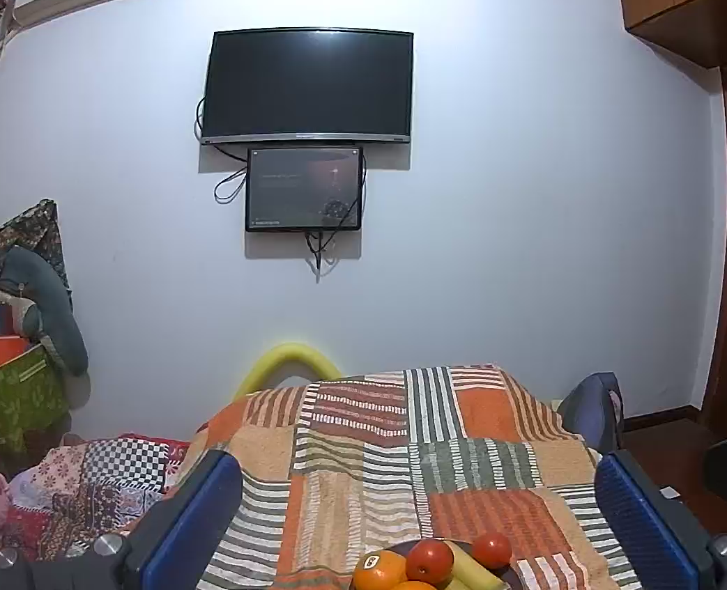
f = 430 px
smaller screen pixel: (304, 189)
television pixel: (307, 84)
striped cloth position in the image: (349, 453)
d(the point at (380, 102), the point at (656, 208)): 4ft
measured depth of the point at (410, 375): 3ft
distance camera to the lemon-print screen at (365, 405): Not visible
